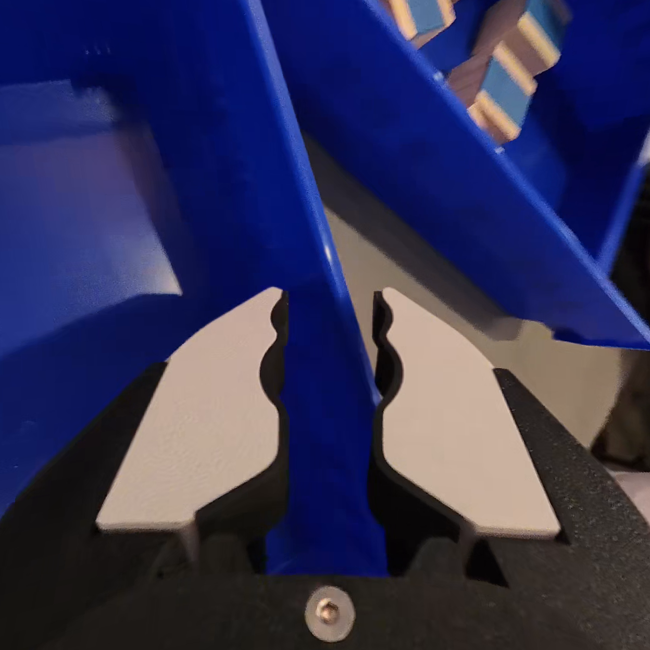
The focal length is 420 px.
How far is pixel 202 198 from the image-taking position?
17.9 cm

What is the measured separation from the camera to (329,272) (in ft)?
0.427

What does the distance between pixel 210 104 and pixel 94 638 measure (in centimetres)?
14.8

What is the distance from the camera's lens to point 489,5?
0.933 ft

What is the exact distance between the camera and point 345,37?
14.9cm

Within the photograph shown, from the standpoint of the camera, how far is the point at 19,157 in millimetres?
171

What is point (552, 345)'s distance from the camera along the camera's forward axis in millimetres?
355

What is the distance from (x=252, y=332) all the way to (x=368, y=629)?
2.73 inches

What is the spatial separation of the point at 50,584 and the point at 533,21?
336 millimetres

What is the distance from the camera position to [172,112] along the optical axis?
170 millimetres

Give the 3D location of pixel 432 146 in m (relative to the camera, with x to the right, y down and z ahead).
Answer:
(0.047, -0.077, 0.179)

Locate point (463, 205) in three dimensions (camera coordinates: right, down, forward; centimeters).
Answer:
(7.0, -6.1, 20.9)

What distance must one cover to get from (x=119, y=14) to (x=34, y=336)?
0.419 ft

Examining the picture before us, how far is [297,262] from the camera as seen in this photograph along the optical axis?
0.462 feet

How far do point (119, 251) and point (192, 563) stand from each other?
0.160 m

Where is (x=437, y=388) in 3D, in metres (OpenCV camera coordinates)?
(0.024, 0.013, 0.089)

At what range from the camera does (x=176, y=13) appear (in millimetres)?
139

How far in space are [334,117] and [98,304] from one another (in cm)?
13.8
